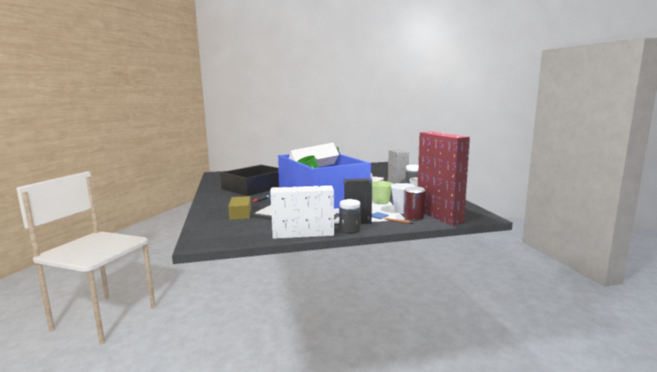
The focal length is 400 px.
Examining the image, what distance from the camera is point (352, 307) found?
2.516m

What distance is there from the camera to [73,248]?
2.312 m

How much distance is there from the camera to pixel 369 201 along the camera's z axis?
1.408m

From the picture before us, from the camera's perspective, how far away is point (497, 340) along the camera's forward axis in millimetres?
2167

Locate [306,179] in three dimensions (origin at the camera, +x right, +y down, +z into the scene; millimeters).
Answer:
(-87, -26, 1589)

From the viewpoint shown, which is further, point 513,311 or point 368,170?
point 513,311

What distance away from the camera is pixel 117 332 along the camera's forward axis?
229.2cm

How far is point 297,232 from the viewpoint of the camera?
1.308 metres

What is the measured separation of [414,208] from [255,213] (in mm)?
585

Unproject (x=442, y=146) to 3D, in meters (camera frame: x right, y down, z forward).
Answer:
(0.392, -0.134, 1.390)

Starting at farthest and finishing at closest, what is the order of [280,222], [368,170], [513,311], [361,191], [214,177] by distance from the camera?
1. [513,311]
2. [214,177]
3. [368,170]
4. [361,191]
5. [280,222]

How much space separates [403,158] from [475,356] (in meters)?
1.077

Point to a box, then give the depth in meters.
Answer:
(239,208), 1.492 meters

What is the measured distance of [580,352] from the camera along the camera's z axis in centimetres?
206.3

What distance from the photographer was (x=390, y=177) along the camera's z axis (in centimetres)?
195.7

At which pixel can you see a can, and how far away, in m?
[414,203], 1.434 m

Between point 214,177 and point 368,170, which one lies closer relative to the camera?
point 368,170

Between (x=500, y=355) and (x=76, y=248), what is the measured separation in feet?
7.795

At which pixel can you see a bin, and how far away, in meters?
[251,183], 1.821 meters

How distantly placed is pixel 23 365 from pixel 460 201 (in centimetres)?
225.0
